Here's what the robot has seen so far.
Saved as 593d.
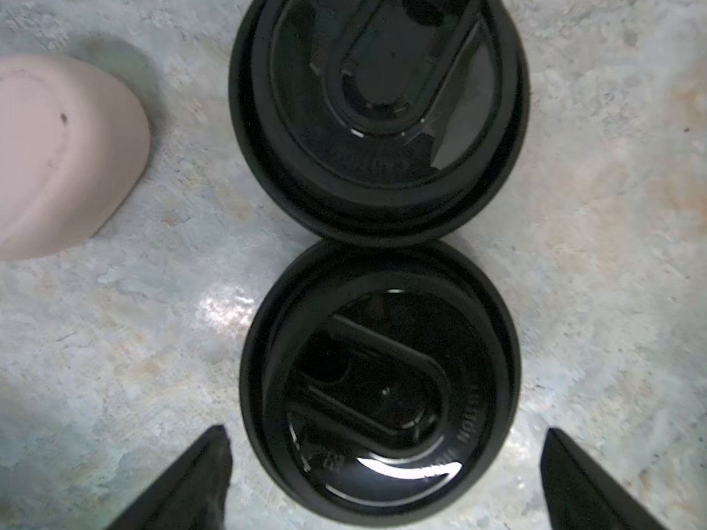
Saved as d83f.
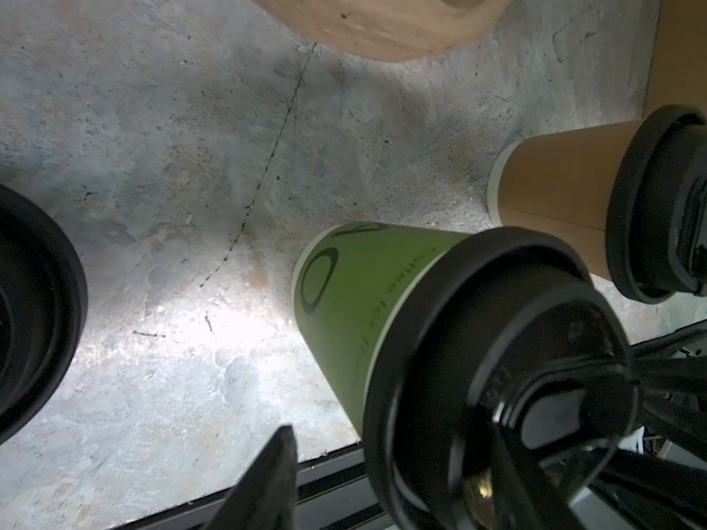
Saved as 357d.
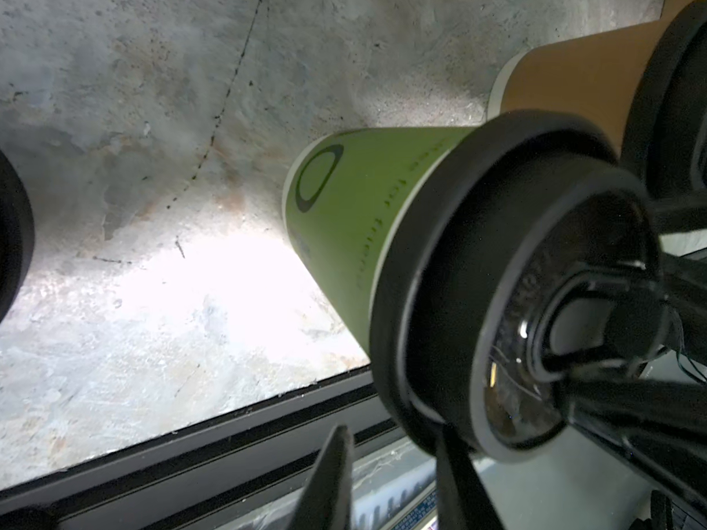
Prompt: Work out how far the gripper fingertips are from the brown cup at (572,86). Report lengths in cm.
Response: ~16.2 centimeters

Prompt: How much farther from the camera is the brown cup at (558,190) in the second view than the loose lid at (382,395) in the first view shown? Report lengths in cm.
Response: 8.3 centimeters

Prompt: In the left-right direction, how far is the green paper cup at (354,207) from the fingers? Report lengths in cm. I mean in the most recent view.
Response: Left 0.7 centimeters

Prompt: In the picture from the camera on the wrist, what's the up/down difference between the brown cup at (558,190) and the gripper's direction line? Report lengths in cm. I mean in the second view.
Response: Up 1.3 centimeters

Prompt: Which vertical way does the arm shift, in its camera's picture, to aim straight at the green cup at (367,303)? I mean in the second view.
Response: Up

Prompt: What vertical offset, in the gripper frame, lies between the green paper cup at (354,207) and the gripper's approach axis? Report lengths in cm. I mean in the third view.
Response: Up 4.3 centimeters

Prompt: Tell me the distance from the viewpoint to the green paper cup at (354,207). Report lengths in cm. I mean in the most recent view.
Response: ~10.7 centimeters

